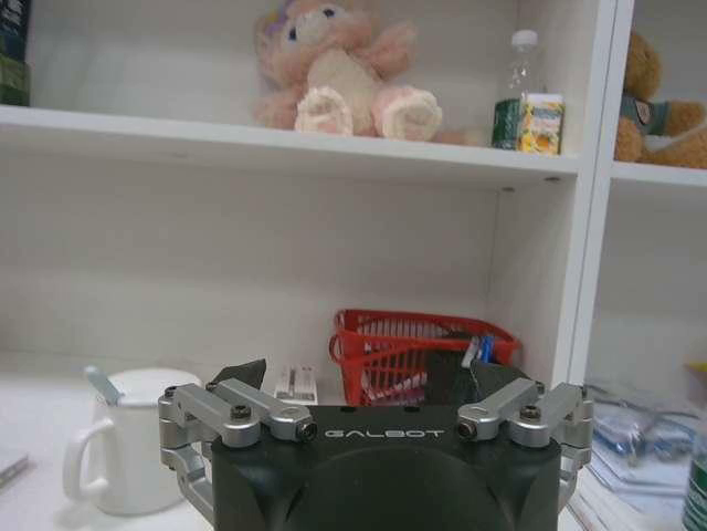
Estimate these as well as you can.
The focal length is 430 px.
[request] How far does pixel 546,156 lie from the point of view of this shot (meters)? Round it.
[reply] Pixel 546,156 sits about 0.47 m away.
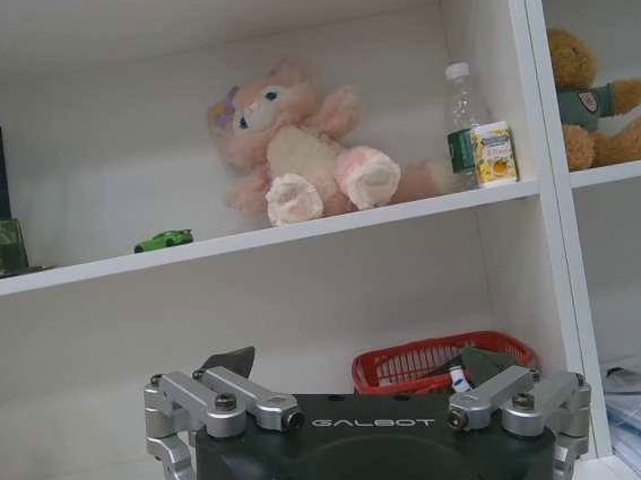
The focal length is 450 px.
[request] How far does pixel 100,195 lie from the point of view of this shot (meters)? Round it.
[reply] Pixel 100,195 sits about 0.76 m away.
